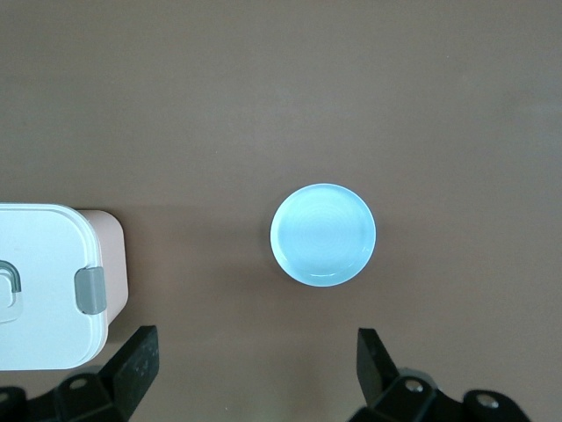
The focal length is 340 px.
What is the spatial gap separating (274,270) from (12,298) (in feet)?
1.305

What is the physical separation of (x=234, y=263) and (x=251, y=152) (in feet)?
0.668

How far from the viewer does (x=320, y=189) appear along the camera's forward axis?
599 millimetres

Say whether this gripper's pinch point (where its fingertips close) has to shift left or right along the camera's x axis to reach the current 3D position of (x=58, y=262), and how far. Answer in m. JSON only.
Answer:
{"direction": "left", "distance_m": 0.305}

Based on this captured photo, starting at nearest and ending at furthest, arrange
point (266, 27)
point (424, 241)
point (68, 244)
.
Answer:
point (68, 244), point (266, 27), point (424, 241)

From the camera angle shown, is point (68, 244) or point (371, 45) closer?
point (68, 244)

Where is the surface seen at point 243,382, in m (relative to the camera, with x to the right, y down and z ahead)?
(-0.076, 0.328, 0.650)

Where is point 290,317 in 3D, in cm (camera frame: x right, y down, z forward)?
(1.3, 19.8, 63.7)

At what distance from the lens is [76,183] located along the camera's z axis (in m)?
0.610

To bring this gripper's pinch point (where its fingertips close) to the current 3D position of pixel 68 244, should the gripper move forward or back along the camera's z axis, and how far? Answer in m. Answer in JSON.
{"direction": "forward", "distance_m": 0.306}

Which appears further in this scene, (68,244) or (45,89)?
(45,89)

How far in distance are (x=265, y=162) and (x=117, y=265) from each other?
307 millimetres

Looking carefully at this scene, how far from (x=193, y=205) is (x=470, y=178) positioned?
502 millimetres

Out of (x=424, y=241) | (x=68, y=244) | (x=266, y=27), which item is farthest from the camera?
(x=424, y=241)

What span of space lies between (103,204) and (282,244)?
33.3 cm

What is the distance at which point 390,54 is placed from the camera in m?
0.585

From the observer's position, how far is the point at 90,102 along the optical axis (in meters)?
0.594

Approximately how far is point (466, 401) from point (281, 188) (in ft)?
1.720

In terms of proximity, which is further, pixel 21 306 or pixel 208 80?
pixel 208 80

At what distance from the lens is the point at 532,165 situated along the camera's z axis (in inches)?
23.90

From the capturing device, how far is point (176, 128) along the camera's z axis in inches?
23.59

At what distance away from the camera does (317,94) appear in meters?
0.593

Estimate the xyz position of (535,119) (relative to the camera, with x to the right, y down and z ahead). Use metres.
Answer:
(0.448, -0.166, 0.598)

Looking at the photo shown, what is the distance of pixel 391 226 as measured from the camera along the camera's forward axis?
619 millimetres

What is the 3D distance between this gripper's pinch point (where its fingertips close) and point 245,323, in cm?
50.1

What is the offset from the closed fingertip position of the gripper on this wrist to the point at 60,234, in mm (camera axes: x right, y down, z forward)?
(-299, -29, 304)

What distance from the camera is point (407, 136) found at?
601mm
